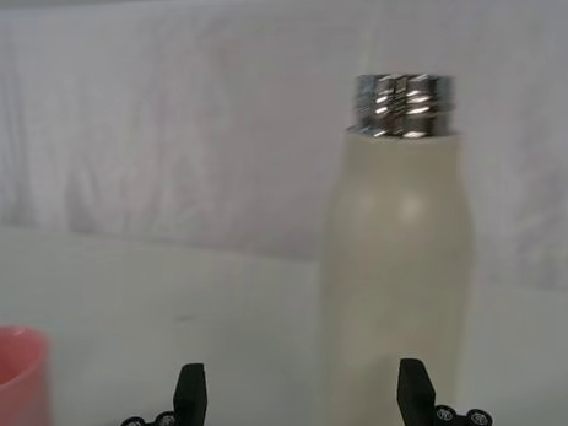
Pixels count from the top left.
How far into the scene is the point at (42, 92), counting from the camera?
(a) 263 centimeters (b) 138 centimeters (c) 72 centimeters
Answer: (c) 72 centimeters
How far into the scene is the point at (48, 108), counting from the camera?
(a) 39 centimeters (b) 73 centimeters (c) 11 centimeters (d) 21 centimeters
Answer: (b) 73 centimeters
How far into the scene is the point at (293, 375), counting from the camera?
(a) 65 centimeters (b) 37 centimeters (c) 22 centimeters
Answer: (b) 37 centimeters
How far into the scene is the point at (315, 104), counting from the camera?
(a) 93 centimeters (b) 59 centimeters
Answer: (b) 59 centimeters
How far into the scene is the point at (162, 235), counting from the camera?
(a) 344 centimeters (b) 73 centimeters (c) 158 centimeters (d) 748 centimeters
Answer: (b) 73 centimeters
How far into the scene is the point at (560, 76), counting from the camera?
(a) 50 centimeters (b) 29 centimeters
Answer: (a) 50 centimeters
